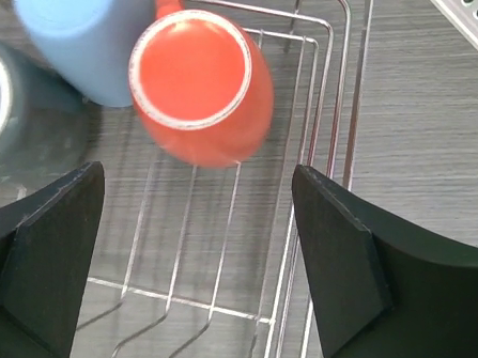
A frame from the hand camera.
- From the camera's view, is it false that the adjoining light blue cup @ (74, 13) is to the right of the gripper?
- Yes.
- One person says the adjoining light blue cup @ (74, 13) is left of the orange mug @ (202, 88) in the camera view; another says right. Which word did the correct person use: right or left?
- Left.
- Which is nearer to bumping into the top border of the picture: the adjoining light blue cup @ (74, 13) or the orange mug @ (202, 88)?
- The adjoining light blue cup.
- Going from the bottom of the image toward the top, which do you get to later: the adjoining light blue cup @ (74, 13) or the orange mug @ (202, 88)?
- The adjoining light blue cup.
